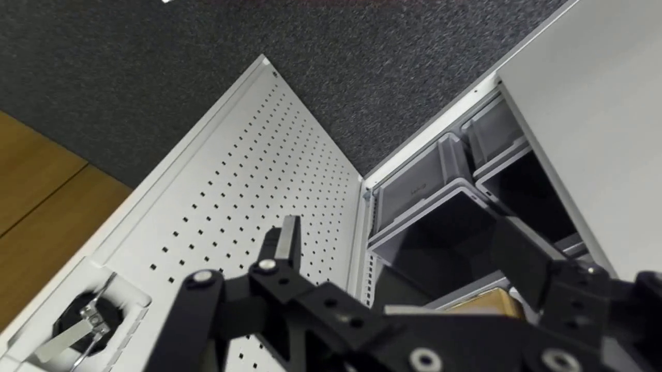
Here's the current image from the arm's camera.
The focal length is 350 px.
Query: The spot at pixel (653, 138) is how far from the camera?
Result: 559 millimeters
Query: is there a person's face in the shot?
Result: no, there isn't
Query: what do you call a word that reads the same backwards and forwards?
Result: a palindrome
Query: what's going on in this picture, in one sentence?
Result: a dark gripper is in front of an open pale metal cabinet with a perforated door and grey bins inside, with dark carpet beyond it.
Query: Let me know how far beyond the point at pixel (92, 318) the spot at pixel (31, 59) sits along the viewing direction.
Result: 950 millimeters
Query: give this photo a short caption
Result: gripper at an open metal cabinet
